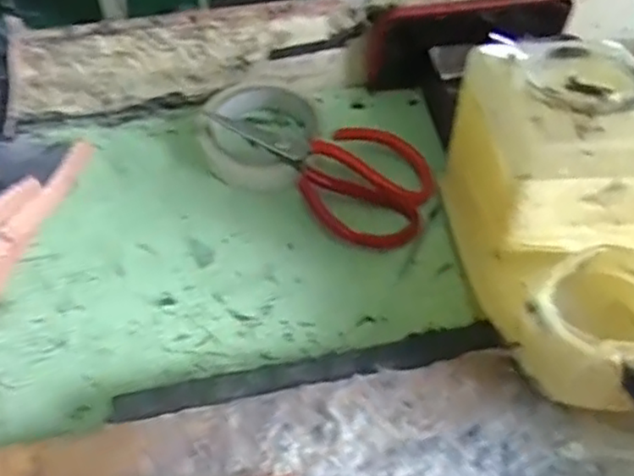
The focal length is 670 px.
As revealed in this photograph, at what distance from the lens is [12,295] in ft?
1.469

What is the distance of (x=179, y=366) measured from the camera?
423mm

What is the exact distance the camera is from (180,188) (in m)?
0.508

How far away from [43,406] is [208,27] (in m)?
0.287

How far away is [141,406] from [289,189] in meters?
0.198

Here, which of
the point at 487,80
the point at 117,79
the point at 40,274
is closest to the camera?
the point at 487,80

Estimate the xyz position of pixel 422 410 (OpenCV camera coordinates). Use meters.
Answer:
(0.060, 0.097, 0.380)

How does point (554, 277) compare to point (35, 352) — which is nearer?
point (554, 277)

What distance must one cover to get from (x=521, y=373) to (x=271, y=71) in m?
0.308

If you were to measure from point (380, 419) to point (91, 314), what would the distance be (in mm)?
204

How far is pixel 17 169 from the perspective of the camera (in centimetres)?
47.0

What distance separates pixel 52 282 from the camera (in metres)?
0.457

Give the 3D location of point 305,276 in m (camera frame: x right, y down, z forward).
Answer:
(-0.008, 0.027, 0.464)

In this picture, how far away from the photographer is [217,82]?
21.31 inches

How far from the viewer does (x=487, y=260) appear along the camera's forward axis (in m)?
0.409

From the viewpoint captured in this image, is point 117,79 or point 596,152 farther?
point 117,79

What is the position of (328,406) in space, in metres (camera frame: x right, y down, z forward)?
(0.007, 0.094, 0.376)

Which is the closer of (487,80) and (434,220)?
(487,80)

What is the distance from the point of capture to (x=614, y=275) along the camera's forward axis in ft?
1.308

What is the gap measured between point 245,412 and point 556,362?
0.173 meters

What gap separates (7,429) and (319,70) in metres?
0.344

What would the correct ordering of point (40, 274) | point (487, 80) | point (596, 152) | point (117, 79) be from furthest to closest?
point (117, 79), point (40, 274), point (487, 80), point (596, 152)

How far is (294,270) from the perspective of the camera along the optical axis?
0.466 meters
